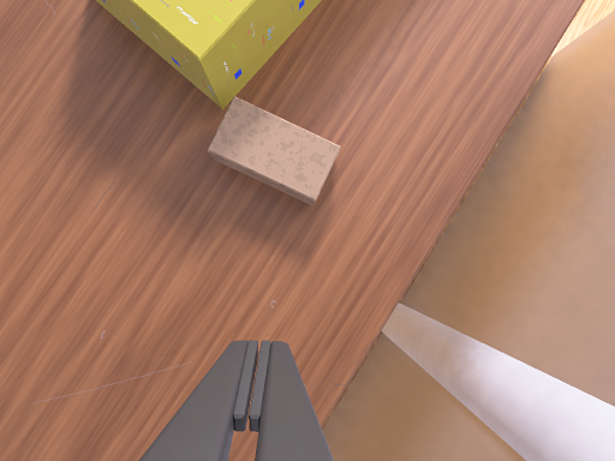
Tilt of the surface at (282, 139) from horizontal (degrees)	0°
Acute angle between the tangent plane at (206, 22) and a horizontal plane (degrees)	0°
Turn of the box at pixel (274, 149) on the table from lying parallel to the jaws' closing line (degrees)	23°
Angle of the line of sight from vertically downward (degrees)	4°
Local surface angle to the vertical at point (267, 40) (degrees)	0°
